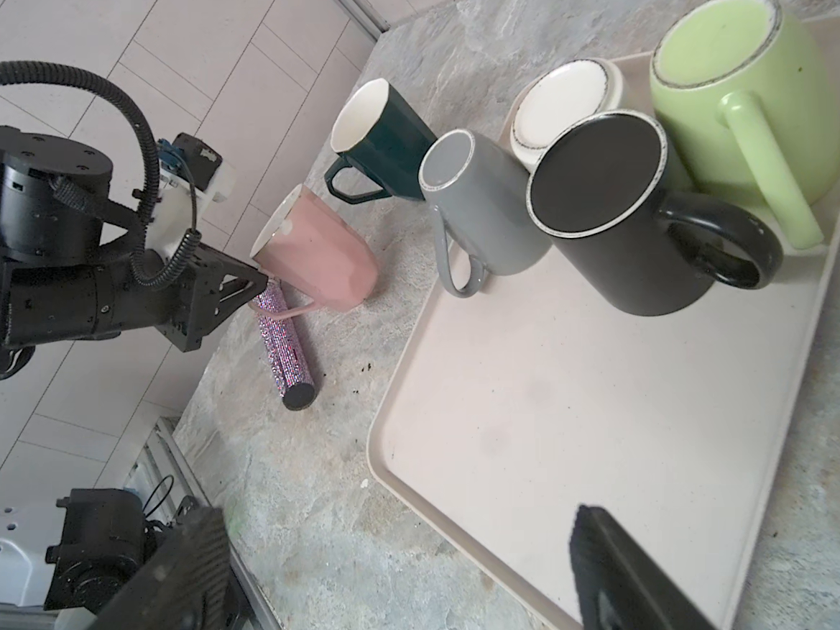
Which of the gripper's sides, right or left, faces the black mug near (x=629, y=229) from the wrist camera's view? Answer: Right
As the camera sees it, on which side, left or right, is the white mug near (x=580, y=88) free to be touched without a sideways swipe also catching the green mug near (x=748, y=109)? Answer: Left
Which way should the black mug near (x=629, y=229) slide to reach the nearer side edge of the photo, left or right? Answer: Right
Viewed from the camera, which direction does the green mug near (x=748, y=109) move if it trades places with the white mug near (x=580, y=88): left or right? Answer: Left
